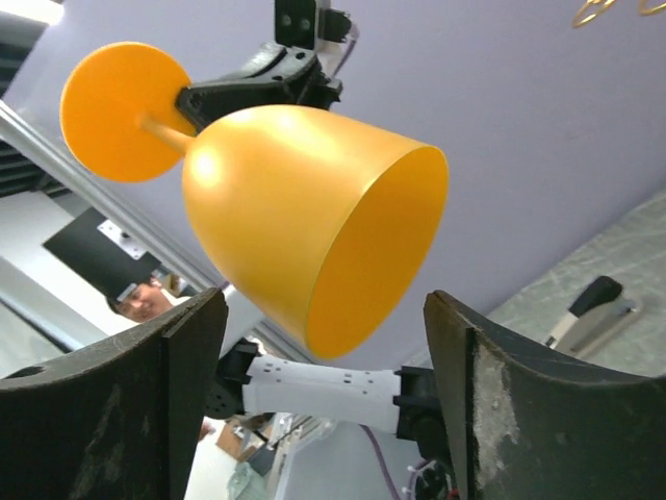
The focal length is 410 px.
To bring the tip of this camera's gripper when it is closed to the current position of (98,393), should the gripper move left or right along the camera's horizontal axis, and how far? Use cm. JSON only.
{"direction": "left", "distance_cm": 3.7}

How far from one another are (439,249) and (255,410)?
16.39 inches

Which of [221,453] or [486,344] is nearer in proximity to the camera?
[486,344]

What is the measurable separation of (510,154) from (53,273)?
3560 mm

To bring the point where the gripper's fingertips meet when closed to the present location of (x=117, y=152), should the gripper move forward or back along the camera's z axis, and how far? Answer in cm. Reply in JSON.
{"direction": "forward", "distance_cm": 7.9}

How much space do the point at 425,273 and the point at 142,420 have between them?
70.9 centimetres

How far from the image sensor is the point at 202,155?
0.159 meters

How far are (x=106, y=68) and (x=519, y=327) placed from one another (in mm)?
651

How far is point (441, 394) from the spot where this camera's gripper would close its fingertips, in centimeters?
5.0

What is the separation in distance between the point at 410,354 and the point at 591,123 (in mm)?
525

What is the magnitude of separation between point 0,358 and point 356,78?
3.313 metres

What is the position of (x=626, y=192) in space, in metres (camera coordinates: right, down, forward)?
(0.465, -0.089, 0.658)

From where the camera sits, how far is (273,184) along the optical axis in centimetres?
13.6

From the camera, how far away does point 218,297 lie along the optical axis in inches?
5.35

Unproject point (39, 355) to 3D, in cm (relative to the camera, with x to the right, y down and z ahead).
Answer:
(-224.1, 80.6, 300.2)

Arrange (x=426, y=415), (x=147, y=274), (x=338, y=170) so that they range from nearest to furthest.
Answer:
(x=338, y=170), (x=426, y=415), (x=147, y=274)

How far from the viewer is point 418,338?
32.32 inches

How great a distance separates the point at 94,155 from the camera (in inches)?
8.78

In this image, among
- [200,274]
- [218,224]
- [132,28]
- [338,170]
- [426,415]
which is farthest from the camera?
[200,274]

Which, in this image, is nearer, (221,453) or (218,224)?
(218,224)

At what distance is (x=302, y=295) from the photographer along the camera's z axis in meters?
0.129

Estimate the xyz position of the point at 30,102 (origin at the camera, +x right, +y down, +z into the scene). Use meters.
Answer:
(-0.568, -0.264, 0.741)

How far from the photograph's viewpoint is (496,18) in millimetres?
593

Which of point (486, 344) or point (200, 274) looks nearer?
point (486, 344)

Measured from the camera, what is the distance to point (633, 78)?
600mm

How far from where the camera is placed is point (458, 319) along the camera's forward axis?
0.372 feet

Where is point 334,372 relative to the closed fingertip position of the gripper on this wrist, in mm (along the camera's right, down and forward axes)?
(-5, 141, 368)
